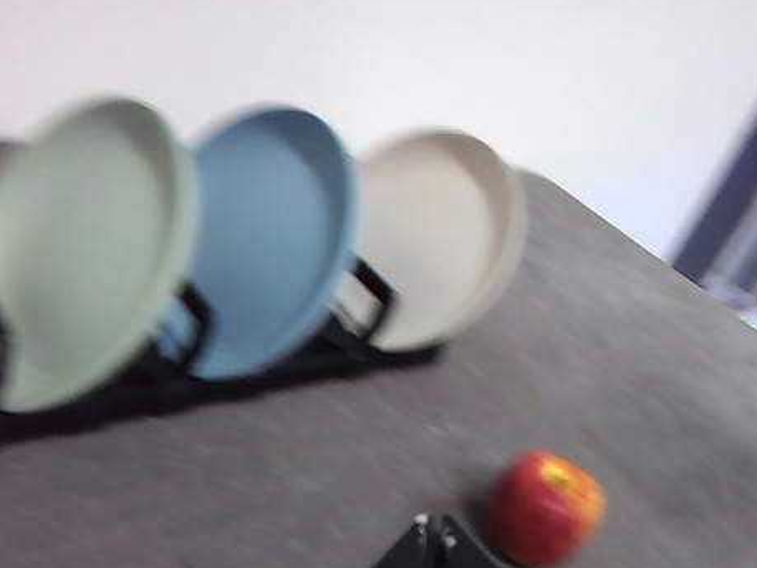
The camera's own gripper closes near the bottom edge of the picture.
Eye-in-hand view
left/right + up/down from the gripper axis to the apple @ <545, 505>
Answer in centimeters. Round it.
Shift 7 centimeters to the right and 16 centimeters down.
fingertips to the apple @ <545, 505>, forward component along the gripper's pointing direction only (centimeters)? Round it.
31 centimeters ahead.
